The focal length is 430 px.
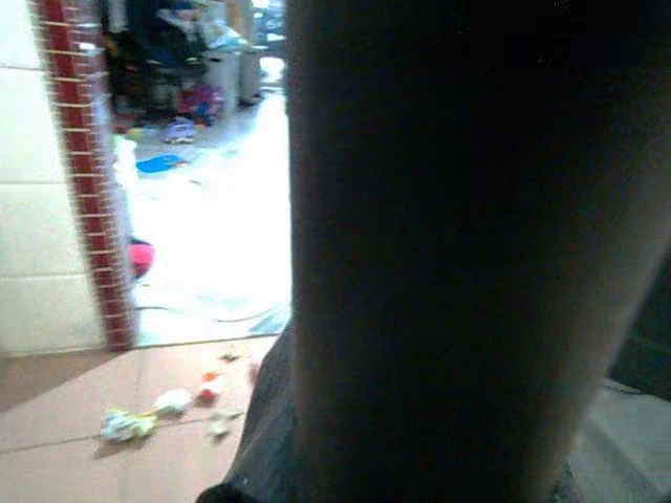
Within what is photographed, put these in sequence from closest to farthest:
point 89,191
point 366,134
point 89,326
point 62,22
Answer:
point 366,134
point 62,22
point 89,191
point 89,326

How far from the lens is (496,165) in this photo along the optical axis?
0.057 meters

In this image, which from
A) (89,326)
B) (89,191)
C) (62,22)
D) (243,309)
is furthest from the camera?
(243,309)

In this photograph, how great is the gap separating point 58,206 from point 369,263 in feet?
3.371

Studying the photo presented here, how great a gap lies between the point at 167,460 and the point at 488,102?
3.261 feet

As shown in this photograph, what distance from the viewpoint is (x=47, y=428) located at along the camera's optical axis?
896mm

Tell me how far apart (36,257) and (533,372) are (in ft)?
3.658

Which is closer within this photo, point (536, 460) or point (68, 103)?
point (536, 460)

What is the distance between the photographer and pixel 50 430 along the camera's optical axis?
35.22 inches

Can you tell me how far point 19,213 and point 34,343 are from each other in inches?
13.86

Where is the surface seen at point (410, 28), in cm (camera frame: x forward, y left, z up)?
(5.4, -0.9, 2.7)

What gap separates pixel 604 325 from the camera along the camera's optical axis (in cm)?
6.6

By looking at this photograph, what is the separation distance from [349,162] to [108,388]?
1132 mm

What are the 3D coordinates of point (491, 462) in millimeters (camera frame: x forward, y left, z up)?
(75, -27, -38)

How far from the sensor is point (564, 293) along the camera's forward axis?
62 mm

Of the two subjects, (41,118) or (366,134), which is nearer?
(366,134)

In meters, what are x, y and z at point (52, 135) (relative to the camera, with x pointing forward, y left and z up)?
(0.830, 0.552, 0.218)

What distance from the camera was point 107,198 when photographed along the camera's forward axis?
918 millimetres

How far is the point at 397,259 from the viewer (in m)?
0.062

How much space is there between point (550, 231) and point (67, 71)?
0.938 meters

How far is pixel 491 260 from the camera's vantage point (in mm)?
60

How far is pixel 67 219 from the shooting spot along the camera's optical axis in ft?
3.001

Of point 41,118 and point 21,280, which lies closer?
point 41,118
